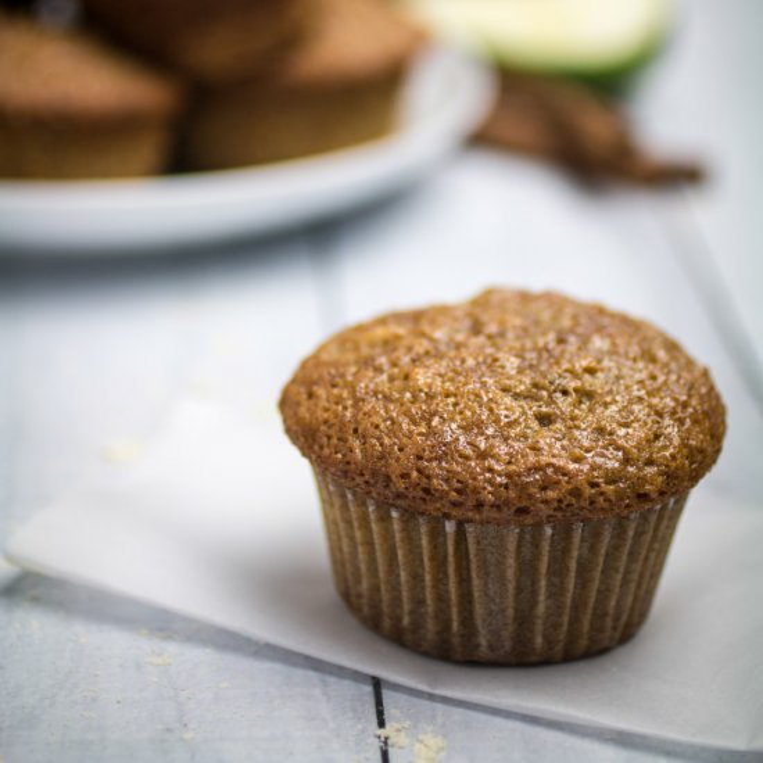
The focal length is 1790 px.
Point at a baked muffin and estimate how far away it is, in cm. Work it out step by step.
Pixel: (501, 469)
Edges: (318, 477), (713, 461)
Apparent size = √((713 − 318)² + (477 − 461)²) = 395 px
Physical size ≈ 7.0 cm
Distance = focal length × physical size ÷ apparent size = 1790 × 7.0 ÷ 395 = 31.7 cm
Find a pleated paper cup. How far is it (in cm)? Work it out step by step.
Pixel: (497, 577)
Edges: (333, 569), (655, 588)
Apparent size = √((655 − 333)² + (588 − 569)²) = 323 px
Physical size ≈ 5.8 cm
Distance = focal length × physical size ÷ apparent size = 1790 × 5.8 ÷ 323 = 32.1 cm
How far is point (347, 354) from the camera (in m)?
0.336
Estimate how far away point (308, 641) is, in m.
0.323
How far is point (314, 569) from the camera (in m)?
0.348
